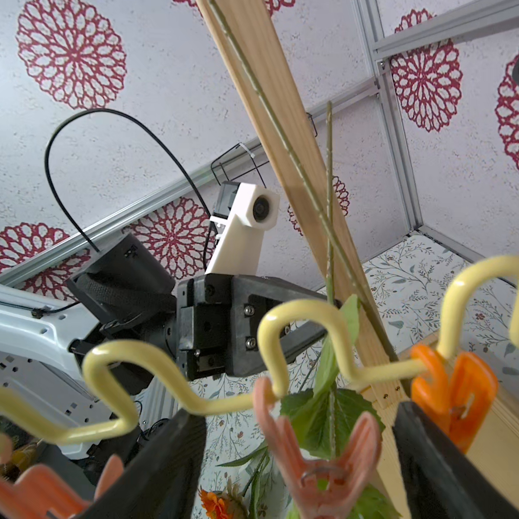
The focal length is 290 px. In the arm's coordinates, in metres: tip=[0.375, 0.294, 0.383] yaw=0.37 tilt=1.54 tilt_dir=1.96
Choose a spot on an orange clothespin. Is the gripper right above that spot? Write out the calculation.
Orange clothespin: pixel (453, 395)
Spot straight below the gripper: (303, 422)
Error right in the image ≈ 0.048 m
Error up in the image ≈ 0.001 m
Image right, in the arm's axes = (cos(yaw), sin(yaw)) = (cos(0.37), sin(0.37)) = (0.932, 0.362)
Image up, in the arm's axes = (-sin(yaw), cos(yaw)) = (-0.362, 0.932)
Move = error right × image right + error up × image up = 0.048 × (0.932, 0.362) + 0.001 × (-0.362, 0.932) = (0.044, 0.018) m
New position = tip + move = (0.375, 0.294) + (0.044, 0.018) = (0.419, 0.312) m
Distance to move = √(0.044² + 0.018²) = 0.048 m
Lined up (within 0.02 m)? 0.048 ≥ 0.02, so no
